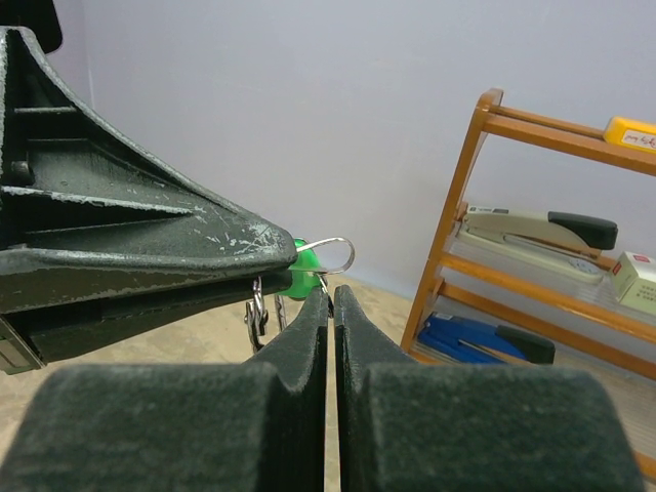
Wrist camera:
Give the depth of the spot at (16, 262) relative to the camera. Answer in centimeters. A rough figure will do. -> 9 centimeters
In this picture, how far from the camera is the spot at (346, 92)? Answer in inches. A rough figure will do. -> 22 inches
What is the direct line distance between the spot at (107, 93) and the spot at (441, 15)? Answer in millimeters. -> 571 millimeters
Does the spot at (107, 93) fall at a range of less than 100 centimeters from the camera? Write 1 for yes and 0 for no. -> 1
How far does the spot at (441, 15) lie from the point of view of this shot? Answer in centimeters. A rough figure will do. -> 47 centimeters
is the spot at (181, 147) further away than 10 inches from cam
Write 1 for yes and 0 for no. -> 1
